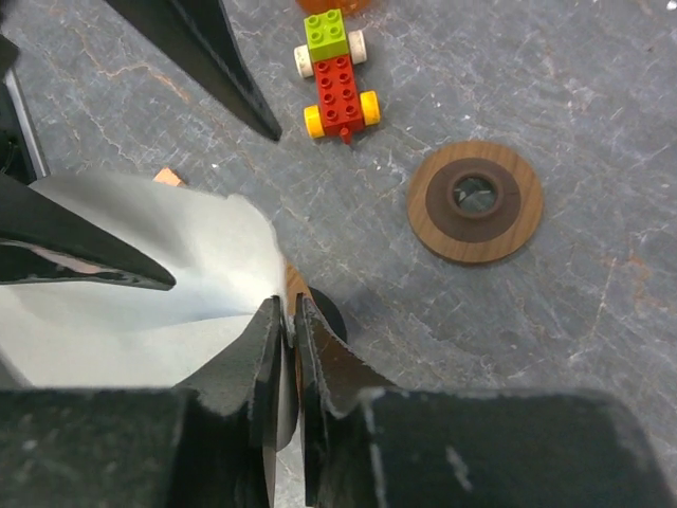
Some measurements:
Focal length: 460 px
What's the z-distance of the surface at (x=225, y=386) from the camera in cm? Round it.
8 cm
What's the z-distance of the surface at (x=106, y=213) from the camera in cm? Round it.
16 cm
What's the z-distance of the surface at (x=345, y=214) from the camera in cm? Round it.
39 cm
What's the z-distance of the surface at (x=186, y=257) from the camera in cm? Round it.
16 cm
